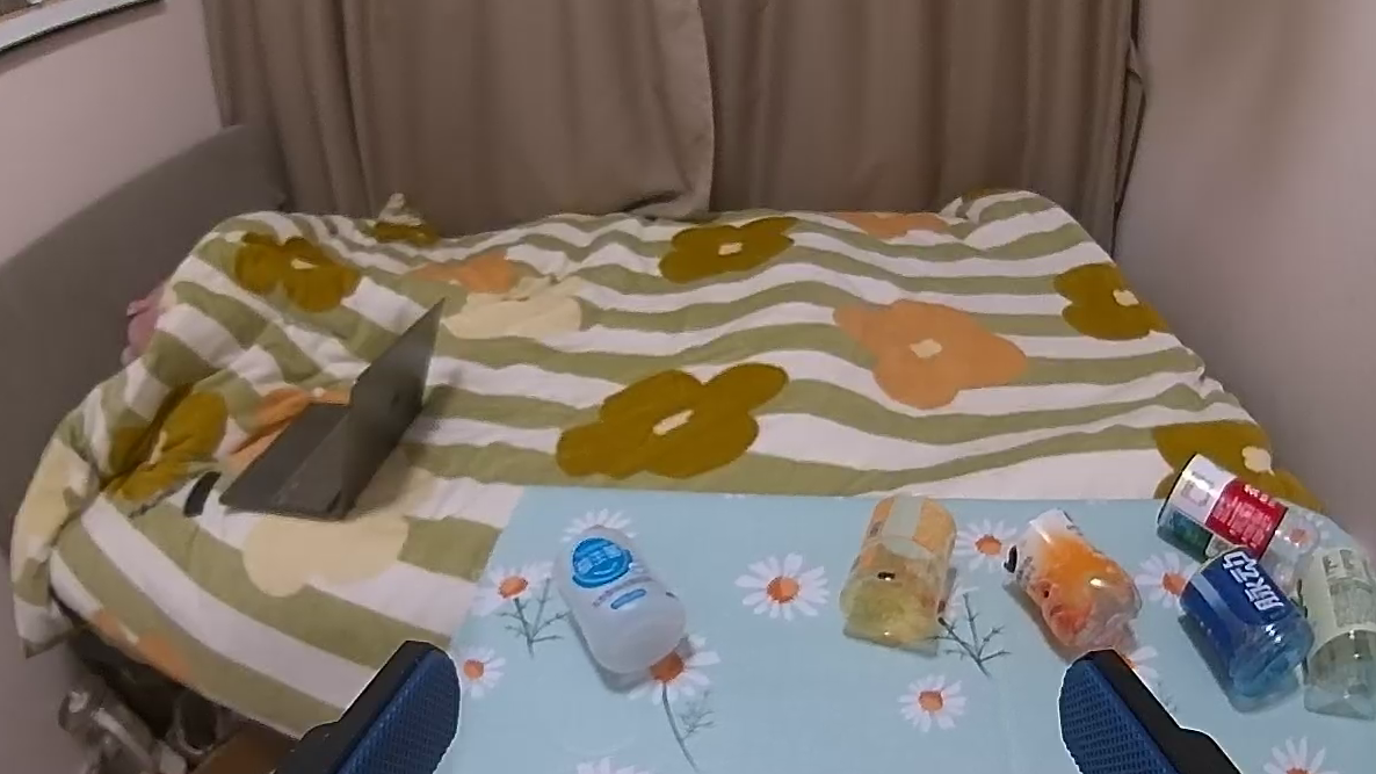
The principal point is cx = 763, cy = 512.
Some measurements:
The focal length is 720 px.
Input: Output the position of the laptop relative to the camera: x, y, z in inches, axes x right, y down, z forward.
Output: [-19.5, -1.6, 32.5]
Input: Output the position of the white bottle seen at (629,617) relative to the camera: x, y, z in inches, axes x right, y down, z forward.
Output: [-3.0, 3.8, 15.4]
